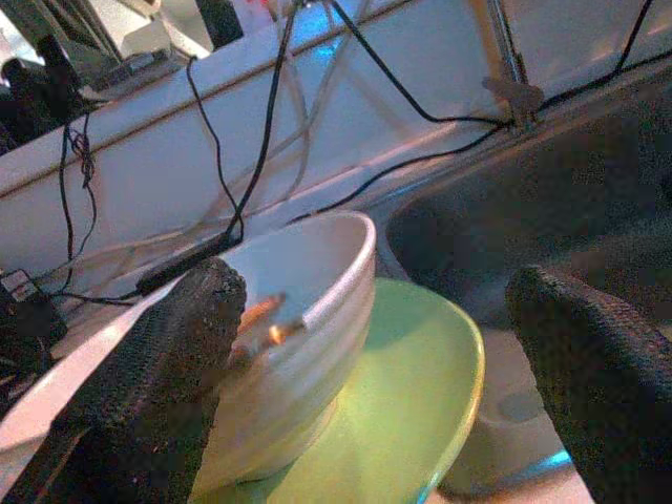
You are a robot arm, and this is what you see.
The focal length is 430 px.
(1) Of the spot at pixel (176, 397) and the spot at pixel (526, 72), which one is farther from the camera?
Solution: spot at pixel (526, 72)
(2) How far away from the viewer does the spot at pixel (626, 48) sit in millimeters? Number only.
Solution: 527
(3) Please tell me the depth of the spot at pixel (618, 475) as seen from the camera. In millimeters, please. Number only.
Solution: 64
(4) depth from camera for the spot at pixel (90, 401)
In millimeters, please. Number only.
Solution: 61
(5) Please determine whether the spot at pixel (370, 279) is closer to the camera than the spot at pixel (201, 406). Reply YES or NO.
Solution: NO
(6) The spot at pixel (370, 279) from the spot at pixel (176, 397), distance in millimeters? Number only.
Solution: 97
